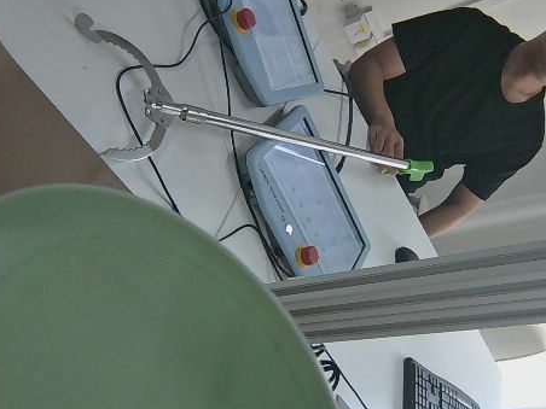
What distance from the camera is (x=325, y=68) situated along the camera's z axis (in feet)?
4.398

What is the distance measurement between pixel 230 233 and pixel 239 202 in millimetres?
64

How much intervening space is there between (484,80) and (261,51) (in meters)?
1.060

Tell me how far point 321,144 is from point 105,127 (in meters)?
0.476

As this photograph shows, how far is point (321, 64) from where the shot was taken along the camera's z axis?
1321mm

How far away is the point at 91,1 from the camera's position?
0.740m

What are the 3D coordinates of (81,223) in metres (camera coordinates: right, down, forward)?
(-0.071, 0.007, 0.216)

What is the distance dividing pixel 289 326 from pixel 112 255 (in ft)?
0.238

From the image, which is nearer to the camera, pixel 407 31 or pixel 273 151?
pixel 273 151

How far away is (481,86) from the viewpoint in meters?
1.800

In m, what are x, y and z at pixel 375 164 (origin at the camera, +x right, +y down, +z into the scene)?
(0.273, -0.107, 1.484)

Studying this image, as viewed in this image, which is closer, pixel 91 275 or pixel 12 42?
pixel 91 275

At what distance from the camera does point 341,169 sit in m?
1.272

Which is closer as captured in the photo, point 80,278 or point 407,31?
point 80,278

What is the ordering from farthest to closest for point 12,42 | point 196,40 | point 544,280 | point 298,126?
point 298,126, point 196,40, point 12,42, point 544,280

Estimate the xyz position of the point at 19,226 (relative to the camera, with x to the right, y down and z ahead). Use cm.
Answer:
(-9.0, 0.8, 20.8)

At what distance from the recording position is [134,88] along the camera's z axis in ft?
2.532

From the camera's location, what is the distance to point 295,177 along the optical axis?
1020mm

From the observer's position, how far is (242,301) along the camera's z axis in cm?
21.7

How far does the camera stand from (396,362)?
131.4 cm

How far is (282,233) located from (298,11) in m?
0.515

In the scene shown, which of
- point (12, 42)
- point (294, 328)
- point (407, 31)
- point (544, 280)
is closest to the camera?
point (294, 328)

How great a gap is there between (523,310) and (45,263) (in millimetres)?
392
